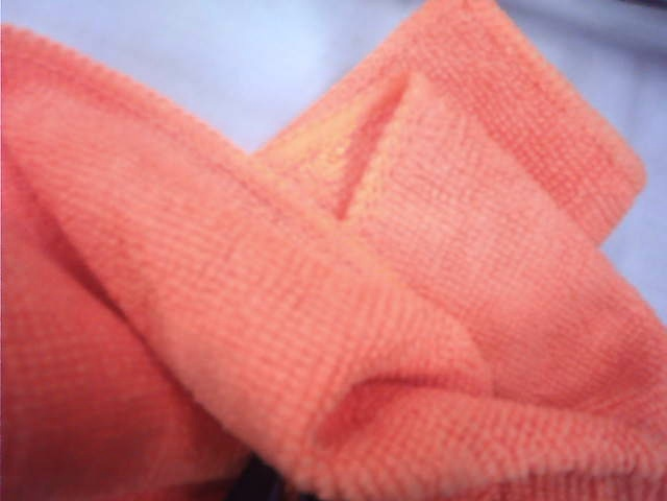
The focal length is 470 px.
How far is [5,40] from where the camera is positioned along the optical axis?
0.316 ft

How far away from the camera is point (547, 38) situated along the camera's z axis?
12.9cm

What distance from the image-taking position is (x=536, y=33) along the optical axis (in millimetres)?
128

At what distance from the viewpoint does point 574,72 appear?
5.17 inches

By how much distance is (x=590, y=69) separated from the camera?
0.13 metres

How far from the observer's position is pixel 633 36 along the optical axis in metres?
0.14

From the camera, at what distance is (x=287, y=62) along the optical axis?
0.367 ft

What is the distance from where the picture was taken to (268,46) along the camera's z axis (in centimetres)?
11.1
